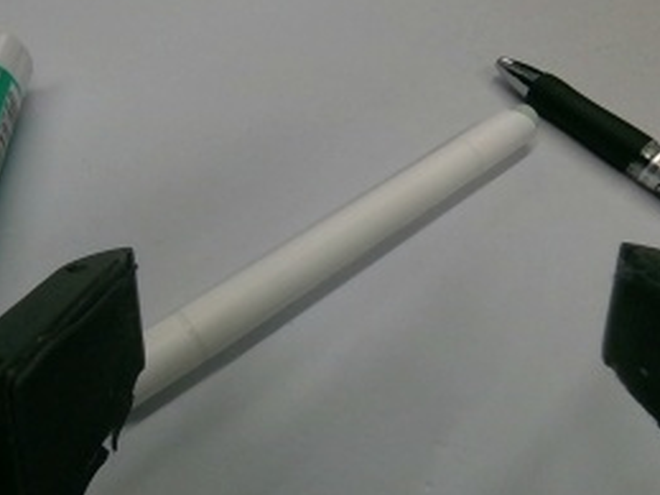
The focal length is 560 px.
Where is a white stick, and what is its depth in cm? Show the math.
Location: (271, 284)
Opposite edges: (314, 226), (342, 269)
Apparent size = sqrt((342 - 314)^2 + (269 - 226)^2) = 51 px
Actual size ≈ 1.3 cm
Depth = focal length * actual size / apparent size = 560 * 1.3 / 51 = 14.3 cm
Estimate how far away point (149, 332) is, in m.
0.121
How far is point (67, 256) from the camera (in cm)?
14.3
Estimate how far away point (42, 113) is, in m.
0.172
